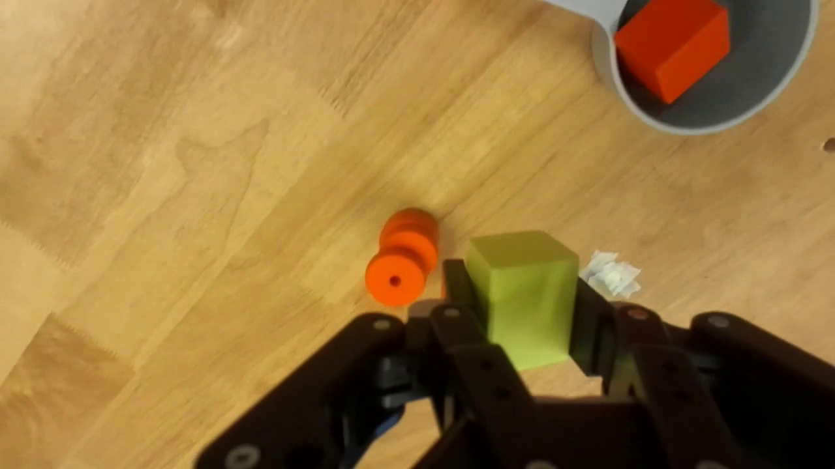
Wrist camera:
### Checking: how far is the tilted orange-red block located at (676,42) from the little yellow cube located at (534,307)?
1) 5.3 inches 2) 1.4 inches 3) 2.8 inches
1) 5.3 inches

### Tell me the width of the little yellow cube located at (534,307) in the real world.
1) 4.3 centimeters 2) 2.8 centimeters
2) 2.8 centimeters

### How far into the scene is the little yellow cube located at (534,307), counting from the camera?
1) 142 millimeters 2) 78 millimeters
1) 142 millimeters

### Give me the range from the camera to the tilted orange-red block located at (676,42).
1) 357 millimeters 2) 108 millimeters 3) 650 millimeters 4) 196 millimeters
4) 196 millimeters

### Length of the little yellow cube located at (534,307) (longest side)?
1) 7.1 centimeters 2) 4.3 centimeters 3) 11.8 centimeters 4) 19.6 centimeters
2) 4.3 centimeters

